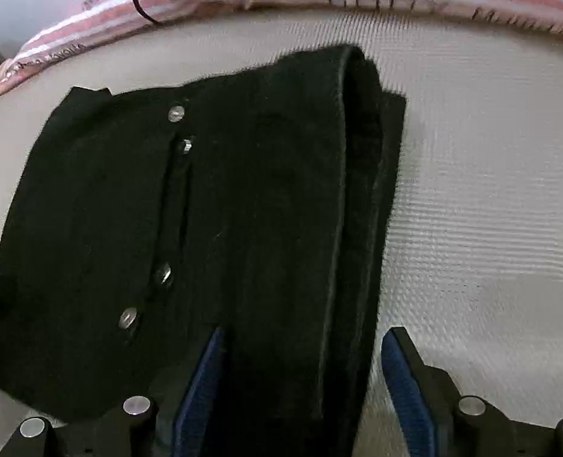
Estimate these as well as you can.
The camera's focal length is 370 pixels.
At what distance from the camera does pixel (109, 168) appear?

roughly 19.0 cm

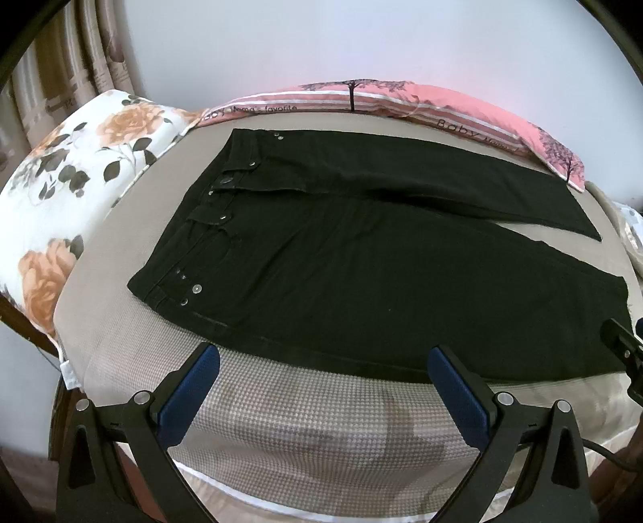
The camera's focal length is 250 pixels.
At what distance from the camera does pixel (201, 440) appear?

roughly 14.8 cm

